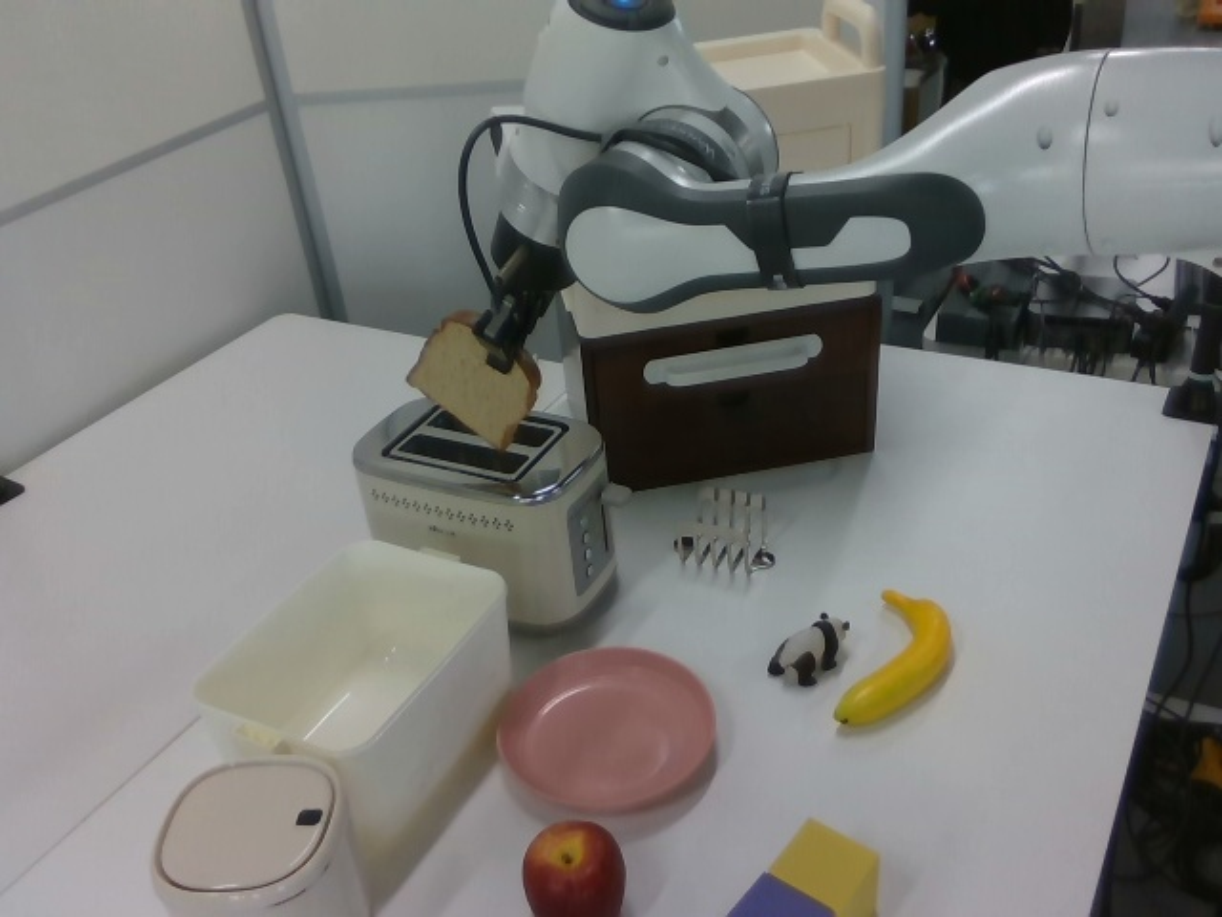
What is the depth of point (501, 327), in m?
0.92
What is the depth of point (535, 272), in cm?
88.0
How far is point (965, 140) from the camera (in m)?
0.63
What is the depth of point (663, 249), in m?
0.69
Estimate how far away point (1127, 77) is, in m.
0.60
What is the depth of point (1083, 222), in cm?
62.3
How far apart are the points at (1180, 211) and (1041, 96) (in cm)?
9.4
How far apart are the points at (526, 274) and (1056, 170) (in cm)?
40.4
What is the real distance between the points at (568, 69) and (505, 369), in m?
0.32
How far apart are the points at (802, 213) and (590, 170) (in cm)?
13.7
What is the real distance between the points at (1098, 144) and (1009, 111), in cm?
5.1
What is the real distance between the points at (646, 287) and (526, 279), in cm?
19.9
